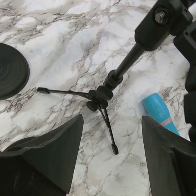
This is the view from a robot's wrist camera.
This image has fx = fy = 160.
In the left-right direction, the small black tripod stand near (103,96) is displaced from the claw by 0.015 meters to the left.
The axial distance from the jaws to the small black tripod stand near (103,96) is 0.049 meters.
